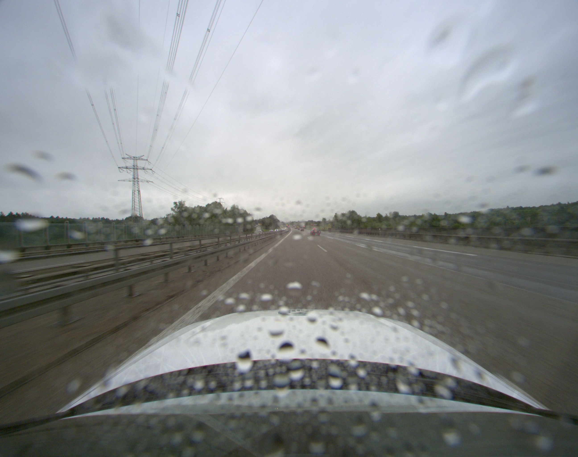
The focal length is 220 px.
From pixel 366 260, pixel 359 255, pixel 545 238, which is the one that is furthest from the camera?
pixel 545 238

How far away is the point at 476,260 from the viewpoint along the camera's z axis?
10.0m

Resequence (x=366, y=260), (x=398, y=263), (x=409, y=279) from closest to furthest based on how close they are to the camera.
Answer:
1. (x=409, y=279)
2. (x=398, y=263)
3. (x=366, y=260)

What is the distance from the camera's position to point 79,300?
330cm

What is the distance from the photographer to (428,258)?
1099cm

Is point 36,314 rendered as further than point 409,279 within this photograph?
No

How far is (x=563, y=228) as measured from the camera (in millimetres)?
12522

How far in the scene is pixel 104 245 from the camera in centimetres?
2814

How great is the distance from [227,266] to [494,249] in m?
17.8

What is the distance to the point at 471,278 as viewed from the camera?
6468mm

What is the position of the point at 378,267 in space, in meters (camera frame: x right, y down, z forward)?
(3.32, 1.56, 8.43)

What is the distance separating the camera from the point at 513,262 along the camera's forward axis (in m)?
9.38

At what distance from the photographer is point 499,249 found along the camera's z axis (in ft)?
48.0

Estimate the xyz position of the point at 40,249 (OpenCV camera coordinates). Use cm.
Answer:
(-2471, 215, 2119)

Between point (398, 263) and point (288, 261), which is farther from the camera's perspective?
point (288, 261)

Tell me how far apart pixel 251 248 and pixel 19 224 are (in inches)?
864

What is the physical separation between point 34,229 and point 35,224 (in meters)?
0.52

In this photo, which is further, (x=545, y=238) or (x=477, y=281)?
(x=545, y=238)

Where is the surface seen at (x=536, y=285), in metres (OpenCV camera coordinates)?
(6.25, 1.48, 5.55)

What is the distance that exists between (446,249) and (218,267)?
610 inches

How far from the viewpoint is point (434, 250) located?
1449 cm

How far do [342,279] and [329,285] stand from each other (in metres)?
0.76

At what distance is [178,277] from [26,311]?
419cm
